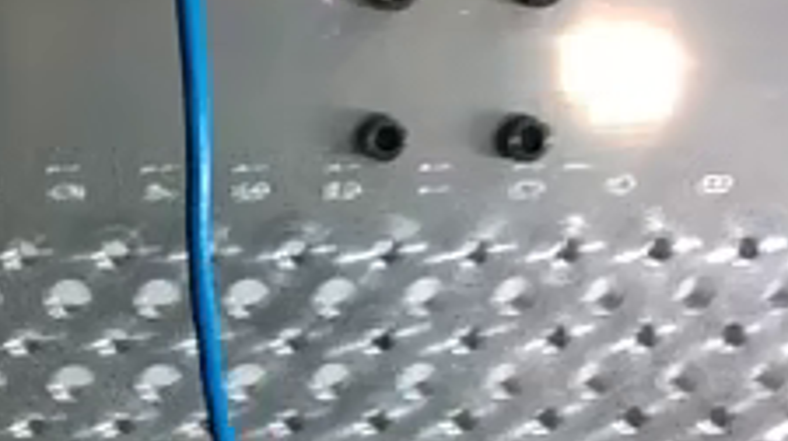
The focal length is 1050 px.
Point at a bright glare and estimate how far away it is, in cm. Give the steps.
Location: (625, 61)
Opposite edges: (562, 73), (688, 73)
Span in the image = 688 − 562 = 126 px
Actual span ≈ 2.6 cm
Distance from the camera = focal length × actual span ÷ span in the image = 1050 × 2.6 ÷ 126 = 21.7 cm
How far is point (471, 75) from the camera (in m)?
0.22
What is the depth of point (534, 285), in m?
0.24
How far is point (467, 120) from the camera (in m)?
0.22
